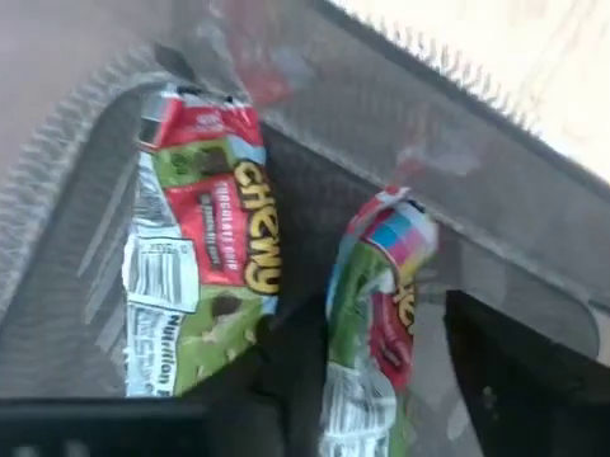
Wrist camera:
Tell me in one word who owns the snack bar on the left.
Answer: Unknown
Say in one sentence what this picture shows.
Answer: Two wrapped chewy chocolate chip snack bars lie in a dark tray, with blurry dark gripper fingers in the foreground.
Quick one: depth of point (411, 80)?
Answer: 117 mm
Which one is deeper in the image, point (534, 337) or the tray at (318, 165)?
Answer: The tray at (318, 165)
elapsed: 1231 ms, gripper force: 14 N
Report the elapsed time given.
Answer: The elapsed time is 1231 ms.
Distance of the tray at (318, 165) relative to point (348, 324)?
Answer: 48 mm
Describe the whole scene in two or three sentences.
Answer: A dark grey tray with raised, ridged edges holds two snack bars in green, red and white wrappers. The left one lies with its printed side facing up, while the right one is turned more on its side. Out-of-focus dark gripper parts show along the bottom, and a pale surface is visible beyond the tray at the top right.
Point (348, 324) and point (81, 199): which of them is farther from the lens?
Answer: Point (81, 199)
